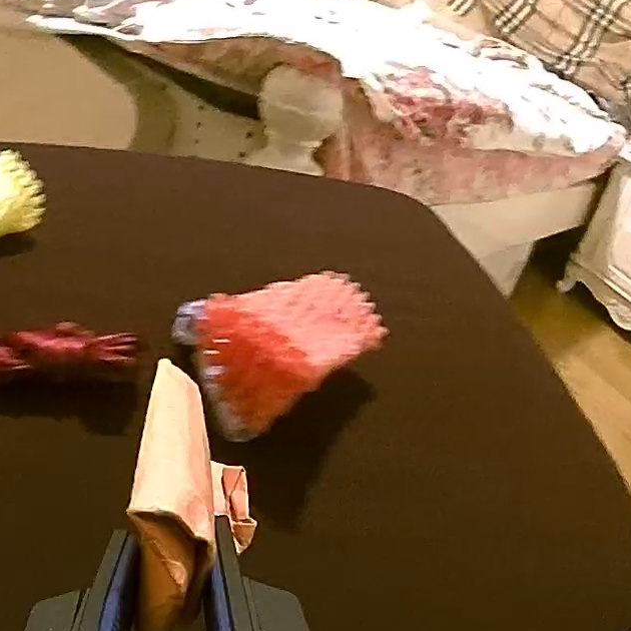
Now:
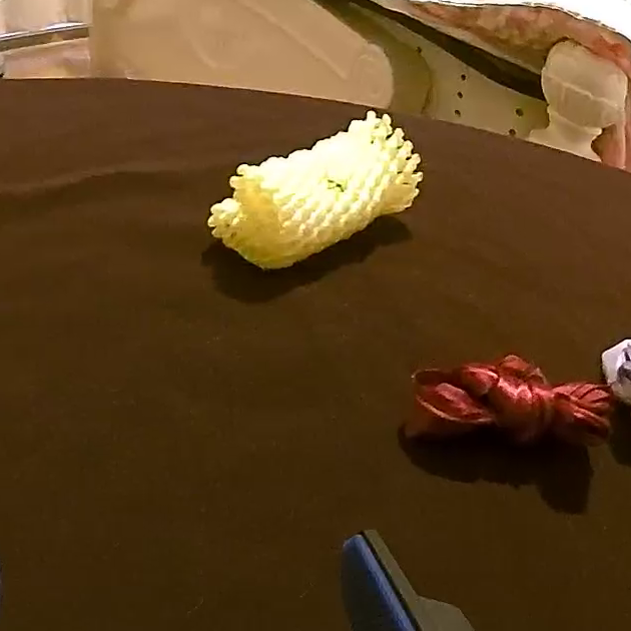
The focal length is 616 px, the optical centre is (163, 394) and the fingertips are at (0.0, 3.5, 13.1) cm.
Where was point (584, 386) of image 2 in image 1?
[117, 335]
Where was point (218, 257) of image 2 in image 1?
out of view
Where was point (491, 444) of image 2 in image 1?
[38, 387]
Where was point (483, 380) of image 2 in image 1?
[23, 339]
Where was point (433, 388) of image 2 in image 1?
out of view
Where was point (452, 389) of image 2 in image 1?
[0, 348]
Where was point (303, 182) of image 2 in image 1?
out of view
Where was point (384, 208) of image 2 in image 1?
[7, 228]
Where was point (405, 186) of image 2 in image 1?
[26, 208]
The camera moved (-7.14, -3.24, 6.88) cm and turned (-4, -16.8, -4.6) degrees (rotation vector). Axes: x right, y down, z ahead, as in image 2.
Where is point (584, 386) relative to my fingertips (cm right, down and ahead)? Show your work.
In image 1: (117, 335)
Lens distortion: too large to triangulate
Depth by eye: about 15.1 cm
Right of the camera: about 12.5 cm
Down from the camera: about -0.2 cm
From the fingertips = (right, down, depth) - fingertips = (12.5, -0.2, 15.1) - (0.0, 3.5, 13.1) = (12.5, -3.7, 2.0) cm
Between the fingers? no
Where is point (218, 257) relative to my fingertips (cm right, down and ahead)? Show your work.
In image 1: out of view, so can't triangulate
Depth by eye: about 22.1 cm
Right of the camera = (x - centre x) * depth / focal length = (218 - 163) * 22.1 / 616 = 2.0 cm
Down from the camera = (y - centre y) * depth / focal length = (257 - 394) * 22.1 / 616 = -4.9 cm
From the fingertips = (right, down, depth) - fingertips = (2.0, -4.9, 22.1) - (0.0, 3.5, 13.1) = (2.0, -8.4, 9.0) cm
Between the fingers? no
